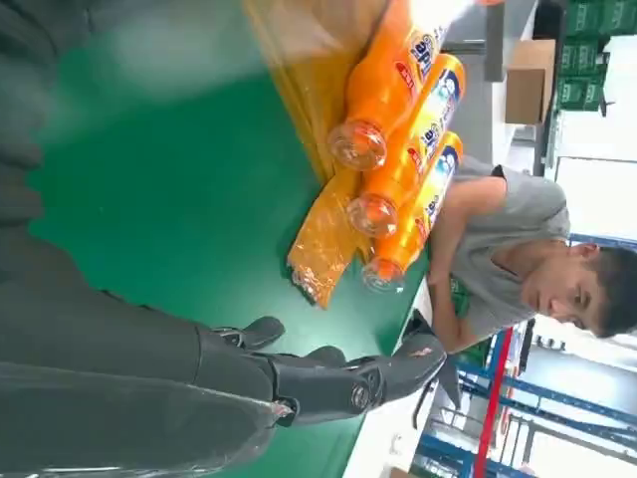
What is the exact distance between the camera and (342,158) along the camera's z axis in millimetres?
487

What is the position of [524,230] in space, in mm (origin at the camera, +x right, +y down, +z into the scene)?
(440, -18, 897)

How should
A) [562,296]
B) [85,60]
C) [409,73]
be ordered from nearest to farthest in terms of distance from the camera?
[85,60] < [409,73] < [562,296]

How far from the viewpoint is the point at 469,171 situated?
962mm

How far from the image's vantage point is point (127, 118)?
0.27 meters

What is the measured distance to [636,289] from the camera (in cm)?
71.4

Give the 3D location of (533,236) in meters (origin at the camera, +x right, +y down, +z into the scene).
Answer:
(0.459, -0.005, 0.892)

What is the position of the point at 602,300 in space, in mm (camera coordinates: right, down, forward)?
(503, 108, 732)

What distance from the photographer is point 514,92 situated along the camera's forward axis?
140.0cm

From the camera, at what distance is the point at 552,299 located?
79.1 cm

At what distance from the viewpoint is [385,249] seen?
59.3 centimetres

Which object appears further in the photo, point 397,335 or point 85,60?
point 397,335

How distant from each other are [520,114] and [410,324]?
0.96 m

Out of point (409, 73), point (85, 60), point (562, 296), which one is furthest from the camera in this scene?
point (562, 296)

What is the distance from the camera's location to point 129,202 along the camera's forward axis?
0.28m

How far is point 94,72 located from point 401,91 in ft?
0.99

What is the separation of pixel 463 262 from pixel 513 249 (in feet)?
0.39

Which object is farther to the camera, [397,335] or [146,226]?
[397,335]

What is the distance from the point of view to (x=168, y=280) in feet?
1.07

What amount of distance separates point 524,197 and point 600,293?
23.9 centimetres

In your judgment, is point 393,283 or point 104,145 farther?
point 393,283

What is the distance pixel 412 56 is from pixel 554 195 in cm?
56.0

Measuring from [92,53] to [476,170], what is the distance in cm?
86.7
